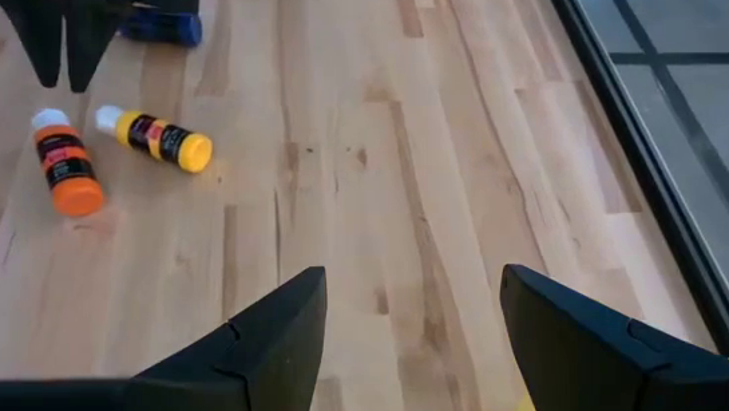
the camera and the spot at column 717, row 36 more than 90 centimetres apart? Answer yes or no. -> yes
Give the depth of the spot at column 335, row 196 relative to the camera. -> 40.2 centimetres
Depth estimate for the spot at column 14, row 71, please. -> 44.8 centimetres
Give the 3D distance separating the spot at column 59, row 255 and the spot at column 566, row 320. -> 39.7 centimetres
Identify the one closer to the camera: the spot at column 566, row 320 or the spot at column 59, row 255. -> the spot at column 566, row 320
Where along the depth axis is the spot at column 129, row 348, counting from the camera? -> 32.8 centimetres
